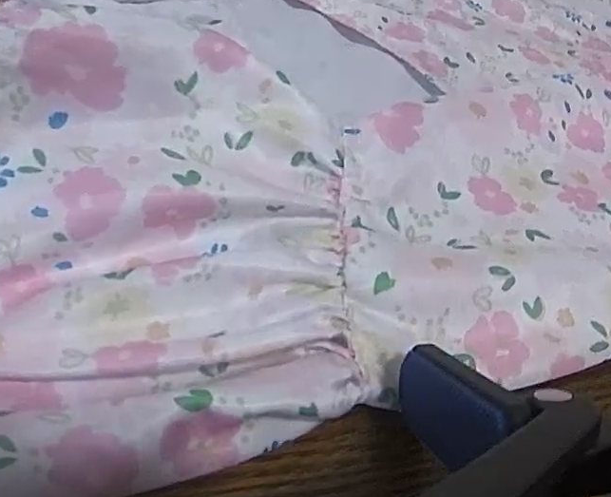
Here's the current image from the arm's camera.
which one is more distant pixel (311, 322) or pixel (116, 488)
Pixel (311, 322).
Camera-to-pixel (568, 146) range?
About 0.233 meters.
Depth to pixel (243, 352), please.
About 0.157 meters.
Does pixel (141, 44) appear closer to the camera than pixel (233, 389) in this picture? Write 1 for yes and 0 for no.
0
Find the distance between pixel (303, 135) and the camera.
About 0.197 meters.
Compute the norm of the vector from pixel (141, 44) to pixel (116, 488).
About 0.111 meters.
